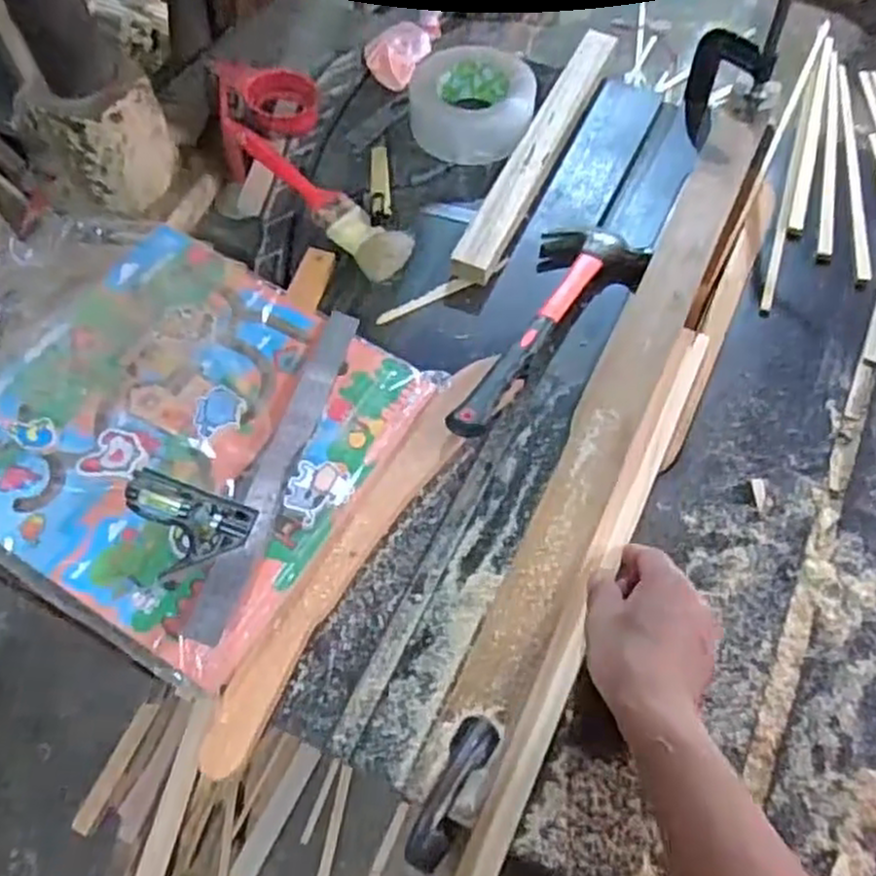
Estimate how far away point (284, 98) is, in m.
0.793
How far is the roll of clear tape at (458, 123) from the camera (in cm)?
81.5
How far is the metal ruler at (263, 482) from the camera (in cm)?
60.7
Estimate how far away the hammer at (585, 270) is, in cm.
68.0
